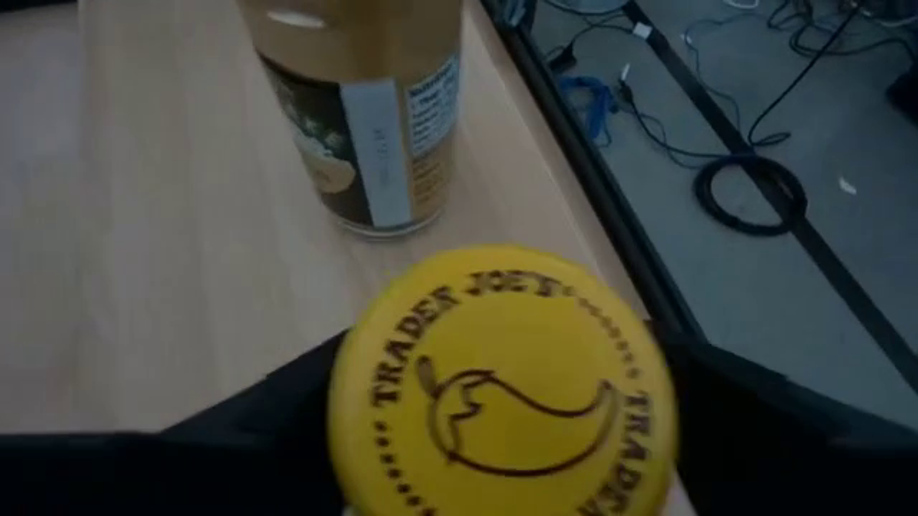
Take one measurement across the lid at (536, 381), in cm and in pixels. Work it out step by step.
Actual size ≈ 4.9 cm
Edges: (332, 381), (669, 381)
Size in pixels = 669 − 332 = 337 px
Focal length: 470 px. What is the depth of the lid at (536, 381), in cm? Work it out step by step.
Depth = focal length × actual size ÷ size in pixels = 470 × 4.9 ÷ 337 = 6.8 cm
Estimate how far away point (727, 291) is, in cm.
121.3
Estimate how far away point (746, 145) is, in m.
1.428
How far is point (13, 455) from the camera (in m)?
0.035
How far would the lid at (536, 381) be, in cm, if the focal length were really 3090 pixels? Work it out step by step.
Depth = focal length × actual size ÷ size in pixels = 3090 × 4.9 ÷ 337 = 44.9 cm
